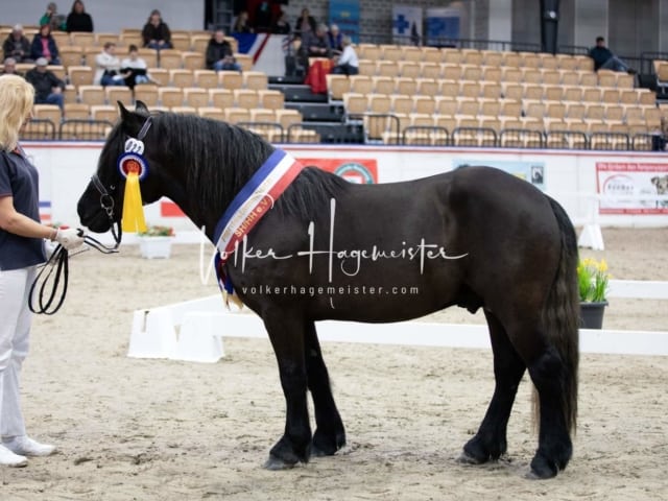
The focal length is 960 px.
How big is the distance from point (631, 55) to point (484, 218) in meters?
28.7

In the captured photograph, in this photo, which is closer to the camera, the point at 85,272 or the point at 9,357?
the point at 9,357

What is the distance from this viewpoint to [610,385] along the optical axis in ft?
23.6

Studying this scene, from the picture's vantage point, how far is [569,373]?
4949 millimetres

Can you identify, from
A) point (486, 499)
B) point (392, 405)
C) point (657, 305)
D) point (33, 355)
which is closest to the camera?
point (486, 499)

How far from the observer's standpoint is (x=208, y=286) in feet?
39.9

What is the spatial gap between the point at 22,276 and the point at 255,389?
7.77 feet

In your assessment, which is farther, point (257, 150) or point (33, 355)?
point (33, 355)

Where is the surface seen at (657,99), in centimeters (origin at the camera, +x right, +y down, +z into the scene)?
(877, -409, 2619)

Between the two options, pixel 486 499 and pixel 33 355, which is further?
pixel 33 355

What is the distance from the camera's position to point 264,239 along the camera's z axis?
5082mm

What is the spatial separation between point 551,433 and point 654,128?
780 inches

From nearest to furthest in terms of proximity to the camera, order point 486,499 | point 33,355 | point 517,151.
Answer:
point 486,499
point 33,355
point 517,151

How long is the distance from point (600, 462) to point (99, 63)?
52.5ft

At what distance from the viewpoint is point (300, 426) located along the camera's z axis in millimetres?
5145

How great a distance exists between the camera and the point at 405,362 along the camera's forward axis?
804 centimetres

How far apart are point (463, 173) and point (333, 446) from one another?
66.5 inches

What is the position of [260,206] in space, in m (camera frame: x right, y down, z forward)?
(-0.39, -0.24, 5.13)

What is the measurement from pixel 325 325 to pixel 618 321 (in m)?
3.89

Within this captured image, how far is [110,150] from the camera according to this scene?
527 cm

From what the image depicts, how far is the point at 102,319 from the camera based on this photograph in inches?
389

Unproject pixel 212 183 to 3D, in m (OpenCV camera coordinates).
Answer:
(-0.66, -0.36, 5.21)

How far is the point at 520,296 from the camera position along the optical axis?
4855mm
